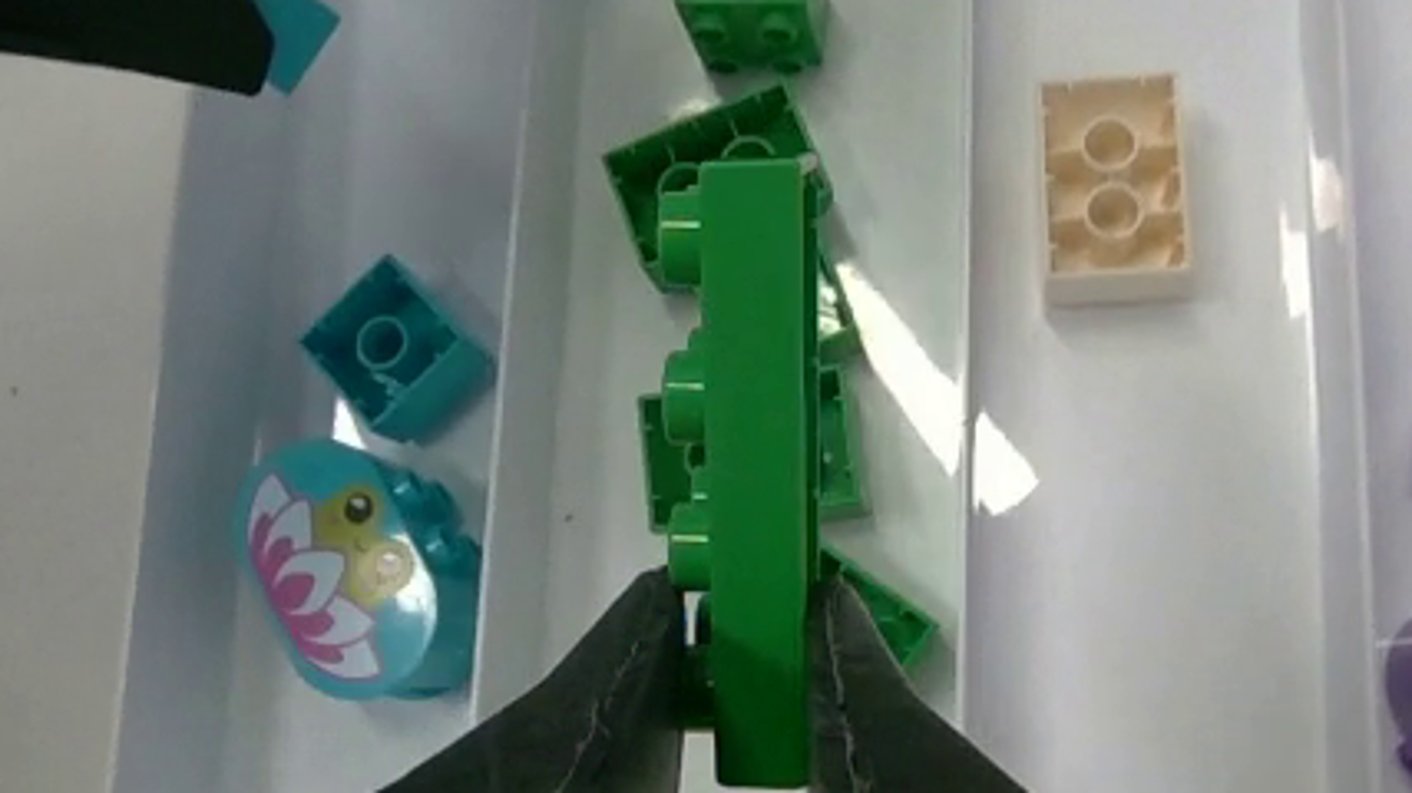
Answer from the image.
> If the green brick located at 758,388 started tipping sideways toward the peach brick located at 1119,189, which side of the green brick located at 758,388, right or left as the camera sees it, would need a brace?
right
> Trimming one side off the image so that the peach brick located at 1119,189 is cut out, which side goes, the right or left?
right
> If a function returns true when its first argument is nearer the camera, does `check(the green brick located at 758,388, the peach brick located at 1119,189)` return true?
yes
